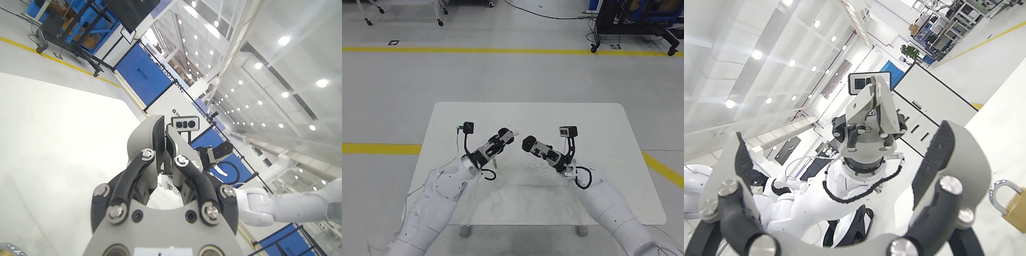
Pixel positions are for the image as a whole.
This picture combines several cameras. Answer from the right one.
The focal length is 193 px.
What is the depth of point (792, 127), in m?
7.57
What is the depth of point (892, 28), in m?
6.18
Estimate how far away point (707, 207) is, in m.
0.08
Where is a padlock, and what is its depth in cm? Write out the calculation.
Pixel: (1024, 213)
Endpoints: (1002, 217), (1025, 187)
Apparent size = √((1025 - 1002)² + (217 - 187)²) = 38 px
True size ≈ 4.6 cm
Depth = focal length × true size / apparent size = 193 × 4.6 / 38 = 23.4 cm
